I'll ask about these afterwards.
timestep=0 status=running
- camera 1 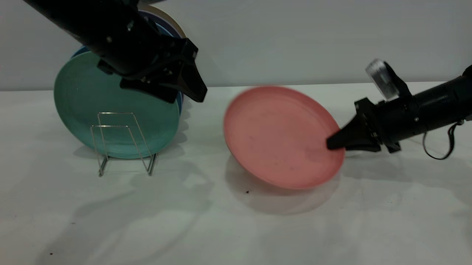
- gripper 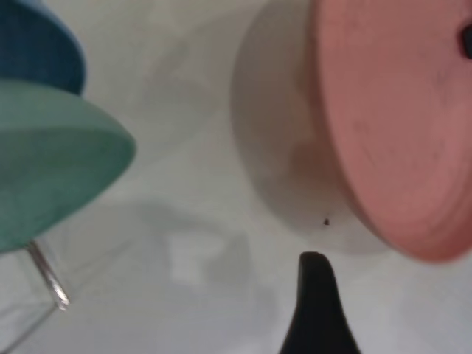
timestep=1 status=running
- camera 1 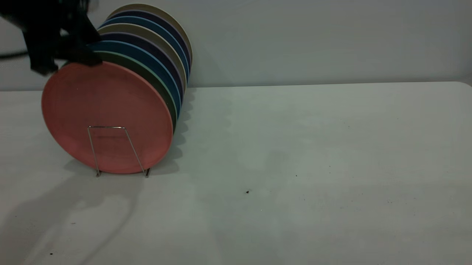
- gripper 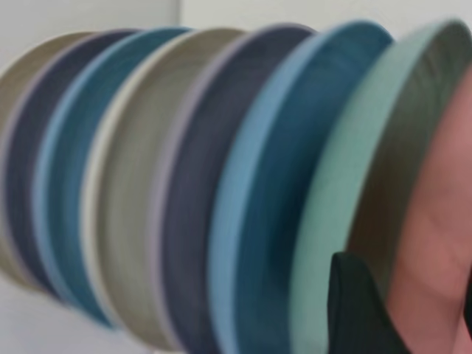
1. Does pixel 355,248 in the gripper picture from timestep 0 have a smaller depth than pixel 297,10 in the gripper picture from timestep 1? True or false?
True.
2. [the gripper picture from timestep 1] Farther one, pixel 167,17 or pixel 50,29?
Pixel 167,17.
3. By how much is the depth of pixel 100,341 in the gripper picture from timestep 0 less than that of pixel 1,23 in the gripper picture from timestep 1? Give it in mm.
88 millimetres.
